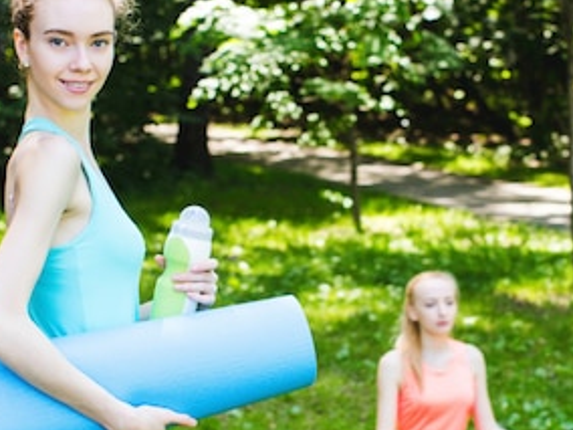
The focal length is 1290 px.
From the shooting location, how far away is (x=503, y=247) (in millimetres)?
10943

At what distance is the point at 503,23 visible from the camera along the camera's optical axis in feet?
61.9

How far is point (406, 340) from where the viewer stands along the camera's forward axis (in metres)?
5.37

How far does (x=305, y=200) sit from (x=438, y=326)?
354 inches

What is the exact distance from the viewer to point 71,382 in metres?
2.27

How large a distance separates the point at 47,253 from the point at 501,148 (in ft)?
60.7

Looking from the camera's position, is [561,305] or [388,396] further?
[561,305]

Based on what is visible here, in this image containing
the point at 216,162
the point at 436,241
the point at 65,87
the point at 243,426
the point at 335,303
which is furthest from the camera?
the point at 216,162

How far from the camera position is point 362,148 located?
71.0 feet

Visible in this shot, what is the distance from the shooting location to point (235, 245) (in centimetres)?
1115

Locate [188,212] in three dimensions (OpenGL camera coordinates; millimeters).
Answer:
(-199, 4, -2638)

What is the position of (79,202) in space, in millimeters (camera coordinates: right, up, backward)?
(-372, 22, -2339)

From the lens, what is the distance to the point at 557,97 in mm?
20438

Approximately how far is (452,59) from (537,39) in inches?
339

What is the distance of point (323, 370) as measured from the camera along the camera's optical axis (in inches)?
288

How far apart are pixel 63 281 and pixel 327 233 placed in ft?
30.8

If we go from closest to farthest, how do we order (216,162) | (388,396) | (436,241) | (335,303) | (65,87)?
(65,87) < (388,396) < (335,303) < (436,241) < (216,162)

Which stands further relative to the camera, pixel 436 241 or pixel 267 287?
pixel 436 241

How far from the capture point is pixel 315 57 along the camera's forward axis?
10354mm

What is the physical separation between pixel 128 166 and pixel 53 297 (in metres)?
12.2

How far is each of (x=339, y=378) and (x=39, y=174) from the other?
5.03 metres

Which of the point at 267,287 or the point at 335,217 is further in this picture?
the point at 335,217

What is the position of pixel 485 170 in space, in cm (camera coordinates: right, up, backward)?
(286, 64, -1841)
